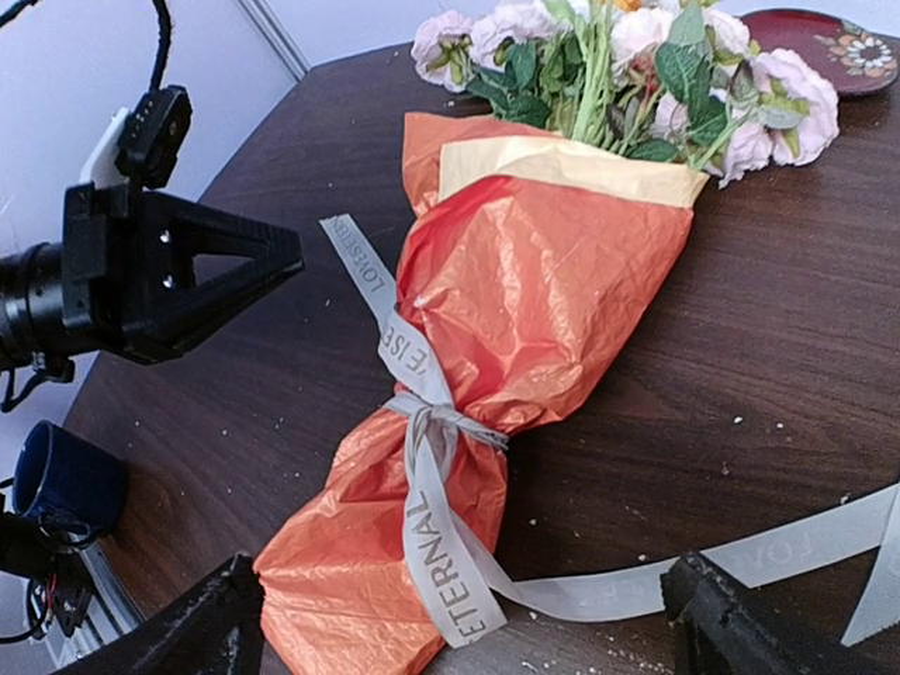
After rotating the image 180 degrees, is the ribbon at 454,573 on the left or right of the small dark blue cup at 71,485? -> left
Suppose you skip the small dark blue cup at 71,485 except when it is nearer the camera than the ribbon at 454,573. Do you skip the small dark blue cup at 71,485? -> yes
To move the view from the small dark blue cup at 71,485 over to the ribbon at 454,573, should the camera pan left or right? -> right
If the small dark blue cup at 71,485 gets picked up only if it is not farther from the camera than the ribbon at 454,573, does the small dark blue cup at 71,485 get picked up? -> no
